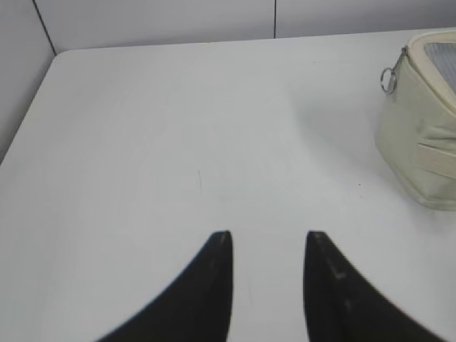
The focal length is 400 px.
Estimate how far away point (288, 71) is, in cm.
65.3
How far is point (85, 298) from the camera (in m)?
0.398
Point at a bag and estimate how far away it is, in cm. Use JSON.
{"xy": [441, 138], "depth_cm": 38.7}
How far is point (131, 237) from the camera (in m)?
0.445
